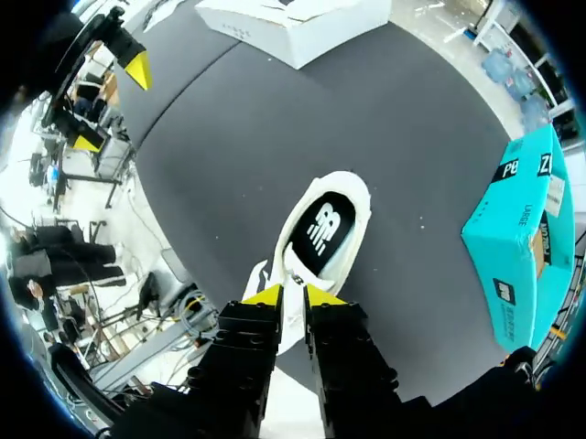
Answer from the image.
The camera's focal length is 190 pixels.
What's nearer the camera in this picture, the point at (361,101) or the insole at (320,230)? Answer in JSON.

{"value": "insole at (320,230)"}

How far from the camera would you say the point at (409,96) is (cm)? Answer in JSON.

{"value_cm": 24.3}

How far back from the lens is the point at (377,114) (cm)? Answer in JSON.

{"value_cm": 25.4}

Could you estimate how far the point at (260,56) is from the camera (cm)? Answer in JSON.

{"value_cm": 28.6}

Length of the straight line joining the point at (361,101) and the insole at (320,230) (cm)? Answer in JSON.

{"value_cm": 21.6}

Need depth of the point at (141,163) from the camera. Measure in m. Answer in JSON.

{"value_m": 0.332}

